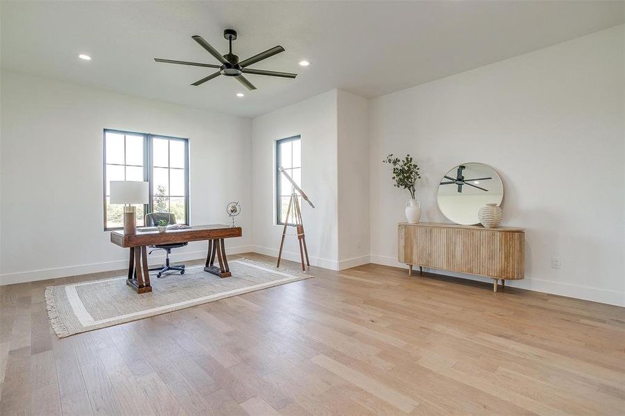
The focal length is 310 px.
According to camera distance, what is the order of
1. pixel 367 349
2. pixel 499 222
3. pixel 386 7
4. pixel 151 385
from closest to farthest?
pixel 151 385
pixel 367 349
pixel 386 7
pixel 499 222

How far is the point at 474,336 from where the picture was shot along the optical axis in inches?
95.5

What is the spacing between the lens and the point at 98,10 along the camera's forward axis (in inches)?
109

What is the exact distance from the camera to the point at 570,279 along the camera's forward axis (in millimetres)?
3387

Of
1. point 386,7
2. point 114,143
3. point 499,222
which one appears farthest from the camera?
point 114,143

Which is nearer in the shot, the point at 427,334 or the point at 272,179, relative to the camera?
the point at 427,334

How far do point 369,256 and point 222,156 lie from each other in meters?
3.42

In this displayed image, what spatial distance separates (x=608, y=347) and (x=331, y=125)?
3919 mm

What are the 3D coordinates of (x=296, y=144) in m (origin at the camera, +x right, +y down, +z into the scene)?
(-0.29, -1.16, 5.70)

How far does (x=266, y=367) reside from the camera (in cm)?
200

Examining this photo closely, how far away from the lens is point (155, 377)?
189 cm

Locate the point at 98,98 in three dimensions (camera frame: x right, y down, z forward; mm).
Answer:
(-3241, -1662, 4703)

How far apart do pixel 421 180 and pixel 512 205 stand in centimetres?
124

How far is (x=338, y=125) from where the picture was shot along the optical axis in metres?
4.78

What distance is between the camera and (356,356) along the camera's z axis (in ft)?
6.97

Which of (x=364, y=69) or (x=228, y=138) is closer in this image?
(x=364, y=69)

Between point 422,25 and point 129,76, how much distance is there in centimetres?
375

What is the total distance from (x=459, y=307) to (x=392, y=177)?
2397 millimetres

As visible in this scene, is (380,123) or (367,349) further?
(380,123)

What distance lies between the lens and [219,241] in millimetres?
4465

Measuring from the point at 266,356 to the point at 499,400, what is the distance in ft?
4.59

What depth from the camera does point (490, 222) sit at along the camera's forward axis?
143 inches

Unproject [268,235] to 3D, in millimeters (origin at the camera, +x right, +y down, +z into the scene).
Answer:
(-879, 542, 6156)
